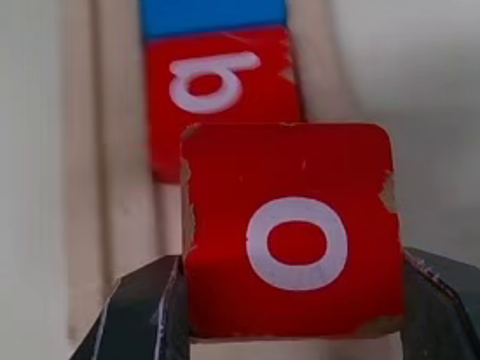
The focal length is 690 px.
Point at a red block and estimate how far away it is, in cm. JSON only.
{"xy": [292, 222], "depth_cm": 9.9}
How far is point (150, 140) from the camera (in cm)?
14.3
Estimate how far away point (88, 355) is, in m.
0.07
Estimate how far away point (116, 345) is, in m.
0.07
